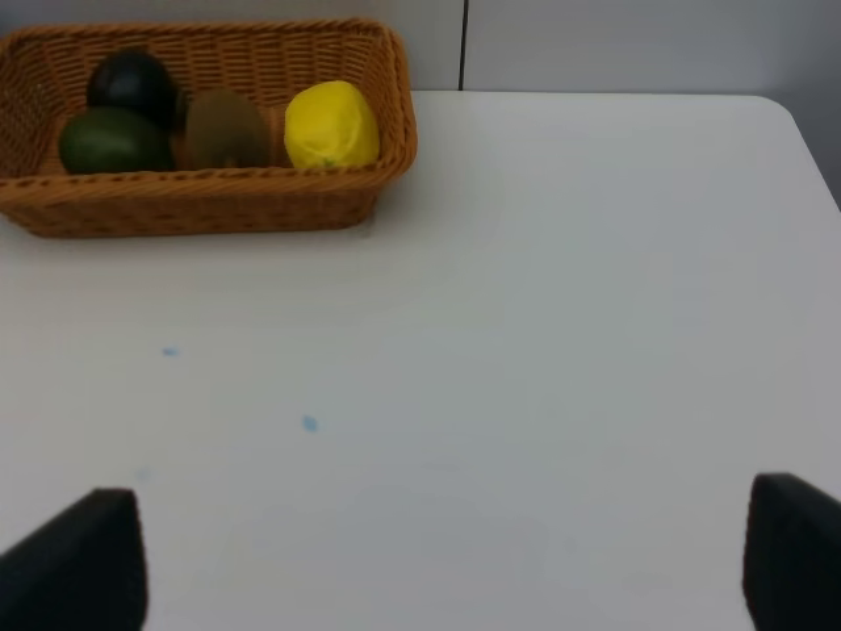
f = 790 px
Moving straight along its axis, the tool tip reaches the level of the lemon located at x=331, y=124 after 37.4 cm.
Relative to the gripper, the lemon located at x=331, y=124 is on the left.
